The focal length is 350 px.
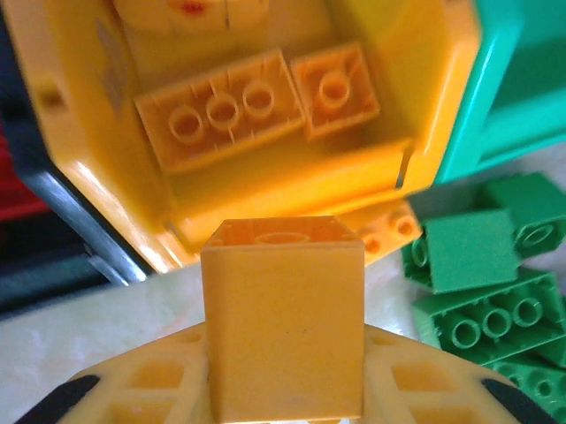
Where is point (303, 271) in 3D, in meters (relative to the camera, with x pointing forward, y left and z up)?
(0.069, -0.004, -0.012)

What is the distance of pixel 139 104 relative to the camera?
14.0 cm

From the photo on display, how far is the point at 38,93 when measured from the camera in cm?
8.8

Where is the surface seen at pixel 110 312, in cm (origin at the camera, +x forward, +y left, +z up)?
(16.8, 8.4, -4.9)

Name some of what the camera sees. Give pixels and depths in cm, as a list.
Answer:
- yellow-orange brick (283,319): 7.1 cm
- yellow-orange bin (283,185): 12.8 cm

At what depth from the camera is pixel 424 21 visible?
0.347 ft

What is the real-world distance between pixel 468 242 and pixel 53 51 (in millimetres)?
161

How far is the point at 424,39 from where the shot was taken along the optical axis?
0.108 metres

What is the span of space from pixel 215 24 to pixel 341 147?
8.2cm

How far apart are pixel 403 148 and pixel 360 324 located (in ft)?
0.270

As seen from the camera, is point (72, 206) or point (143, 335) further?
point (143, 335)

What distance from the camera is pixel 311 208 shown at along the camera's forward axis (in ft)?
0.459

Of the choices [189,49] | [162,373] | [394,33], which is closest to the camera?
[162,373]

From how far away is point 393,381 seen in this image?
6.2cm

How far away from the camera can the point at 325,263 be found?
0.069m

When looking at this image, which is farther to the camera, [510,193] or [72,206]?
[510,193]

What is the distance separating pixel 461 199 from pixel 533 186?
0.032m

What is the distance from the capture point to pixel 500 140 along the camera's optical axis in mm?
140
